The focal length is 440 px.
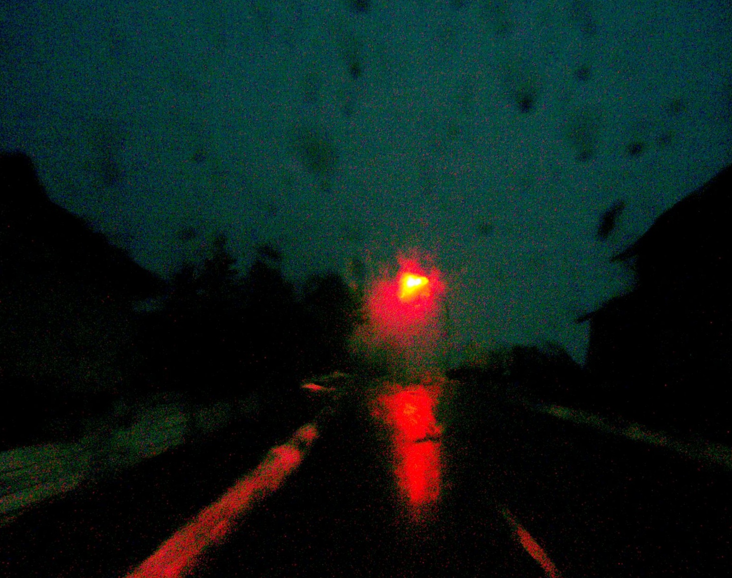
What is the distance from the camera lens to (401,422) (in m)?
10.9

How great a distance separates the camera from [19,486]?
5.24m

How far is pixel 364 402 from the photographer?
56.0 feet

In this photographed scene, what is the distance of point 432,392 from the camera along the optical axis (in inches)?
794

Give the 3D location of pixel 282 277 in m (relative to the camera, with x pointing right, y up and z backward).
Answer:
(-8.98, 1.03, -49.59)

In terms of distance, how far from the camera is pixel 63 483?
17.3 ft

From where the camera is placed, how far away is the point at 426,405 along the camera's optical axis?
14.5 metres

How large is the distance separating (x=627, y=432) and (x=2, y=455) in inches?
443

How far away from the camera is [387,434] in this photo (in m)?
9.34

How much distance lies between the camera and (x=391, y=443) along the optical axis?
333 inches

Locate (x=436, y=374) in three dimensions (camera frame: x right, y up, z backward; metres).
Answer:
(6.01, -7.14, -36.14)

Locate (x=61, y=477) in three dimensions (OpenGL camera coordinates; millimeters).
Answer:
(-3874, -2405, -5569)

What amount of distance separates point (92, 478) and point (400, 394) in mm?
15634

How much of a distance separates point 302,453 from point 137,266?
1619cm

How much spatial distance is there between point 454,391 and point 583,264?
20.0 metres

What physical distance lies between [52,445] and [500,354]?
3269cm

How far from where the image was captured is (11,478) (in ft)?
18.7
